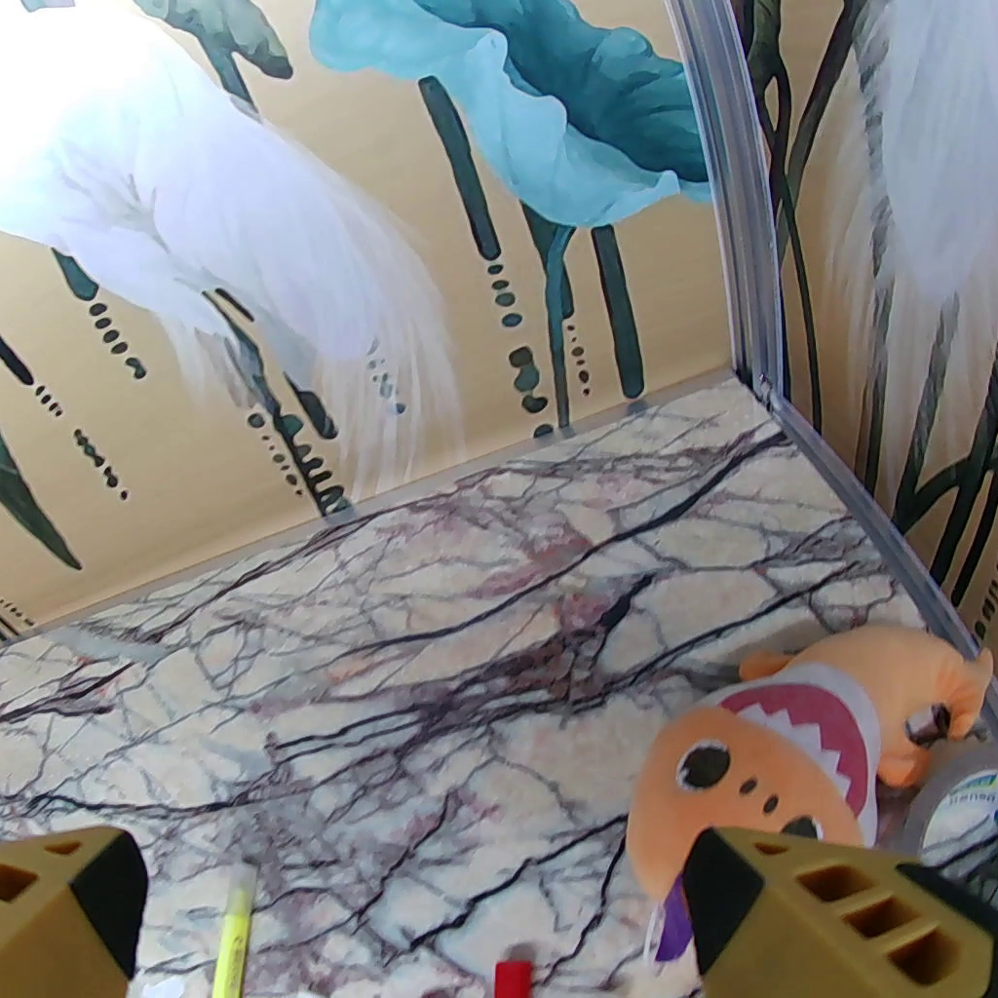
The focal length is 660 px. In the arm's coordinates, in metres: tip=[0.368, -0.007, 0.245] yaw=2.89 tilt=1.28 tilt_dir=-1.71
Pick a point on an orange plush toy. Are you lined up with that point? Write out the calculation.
Orange plush toy: pixel (787, 749)
Where the gripper would land if lowered straight down: (597, 945)
Offset right in the image ~ 0.092 m
Offset up in the image ~ 0.053 m
Image right, in the arm's axes = (cos(yaw), sin(yaw)) = (cos(2.89), sin(2.89)) = (-0.969, 0.249)
Image up, in the arm's axes = (-sin(yaw), cos(yaw)) = (-0.249, -0.969)
Move = offset right * image right + offset up * image up = 0.092 * (-0.969, 0.249) + 0.053 * (-0.249, -0.969) = (-0.102, -0.028) m
New position = tip + move = (0.368, -0.007) + (-0.102, -0.028) = (0.266, -0.035) m
Distance to move = sqrt((-0.102)**2 + (-0.028)**2) = 0.106 m
Lined up (within 0.02 m)? 0.106 >= 0.02, so no
